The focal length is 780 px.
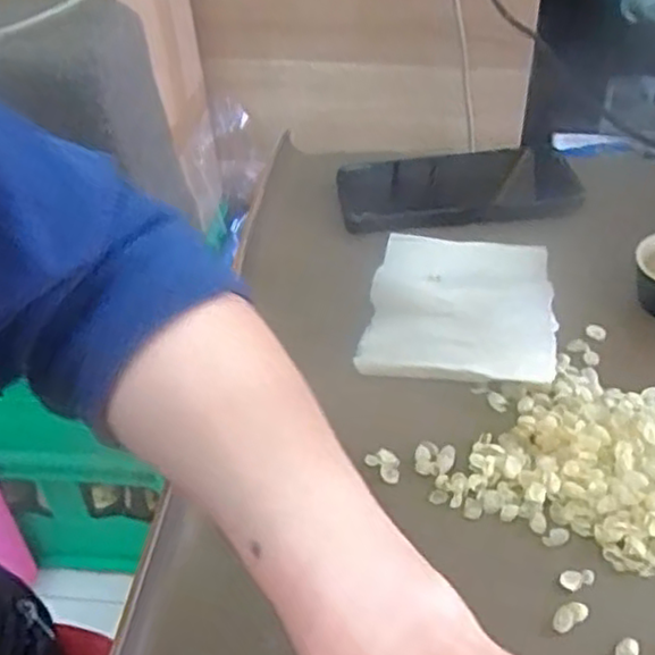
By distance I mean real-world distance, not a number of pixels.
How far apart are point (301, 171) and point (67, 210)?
32.6 cm

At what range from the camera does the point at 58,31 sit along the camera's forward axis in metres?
0.632

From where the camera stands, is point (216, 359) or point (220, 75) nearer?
point (216, 359)

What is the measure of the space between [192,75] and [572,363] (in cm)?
64.2

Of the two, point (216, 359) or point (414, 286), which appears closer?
point (216, 359)

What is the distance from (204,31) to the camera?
93.6cm

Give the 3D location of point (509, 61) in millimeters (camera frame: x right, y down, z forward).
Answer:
(215, -310, 902)

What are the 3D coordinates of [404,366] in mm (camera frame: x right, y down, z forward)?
(41, 20, 402)

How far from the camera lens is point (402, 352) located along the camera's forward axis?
0.405m

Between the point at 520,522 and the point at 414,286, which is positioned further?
the point at 414,286

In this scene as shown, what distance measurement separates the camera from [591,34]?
98.9 centimetres

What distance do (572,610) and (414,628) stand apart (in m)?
0.116

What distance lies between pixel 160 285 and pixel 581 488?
19.8cm

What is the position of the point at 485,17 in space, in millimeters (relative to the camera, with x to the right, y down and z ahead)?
(181, -349, 872)

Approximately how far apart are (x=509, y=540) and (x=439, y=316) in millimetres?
133

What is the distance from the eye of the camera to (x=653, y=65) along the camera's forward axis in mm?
984

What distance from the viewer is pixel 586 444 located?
0.348m

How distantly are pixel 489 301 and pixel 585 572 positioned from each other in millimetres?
158

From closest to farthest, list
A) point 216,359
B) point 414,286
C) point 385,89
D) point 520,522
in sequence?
point 216,359 → point 520,522 → point 414,286 → point 385,89

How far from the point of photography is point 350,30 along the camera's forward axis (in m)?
0.899

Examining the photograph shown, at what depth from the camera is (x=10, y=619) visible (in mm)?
361

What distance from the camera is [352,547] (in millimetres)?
227

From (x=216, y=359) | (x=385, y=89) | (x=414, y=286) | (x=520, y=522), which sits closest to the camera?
(x=216, y=359)
